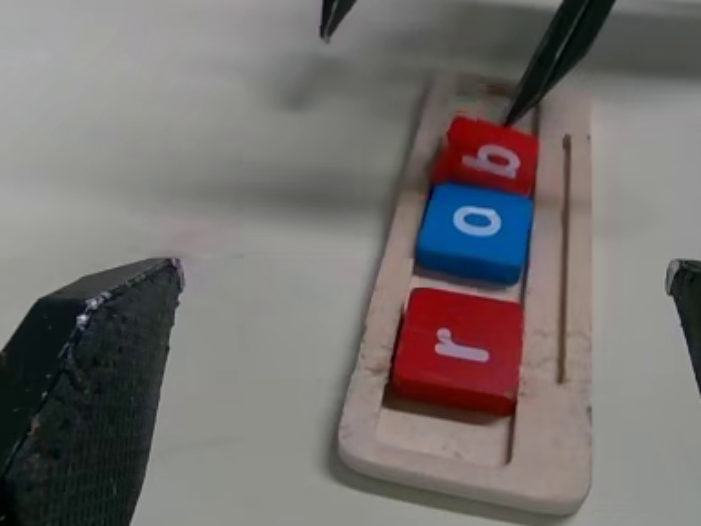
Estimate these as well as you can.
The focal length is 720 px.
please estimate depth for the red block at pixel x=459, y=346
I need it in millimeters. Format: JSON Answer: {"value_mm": 198}
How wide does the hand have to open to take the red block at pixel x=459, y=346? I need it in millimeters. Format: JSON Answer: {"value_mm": 33}
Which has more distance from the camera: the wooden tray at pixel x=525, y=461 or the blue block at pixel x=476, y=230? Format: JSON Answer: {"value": "blue block"}
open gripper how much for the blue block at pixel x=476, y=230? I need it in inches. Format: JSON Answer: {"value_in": 1.3}
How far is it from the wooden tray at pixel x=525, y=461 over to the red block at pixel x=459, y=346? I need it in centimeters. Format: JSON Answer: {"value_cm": 3.4}
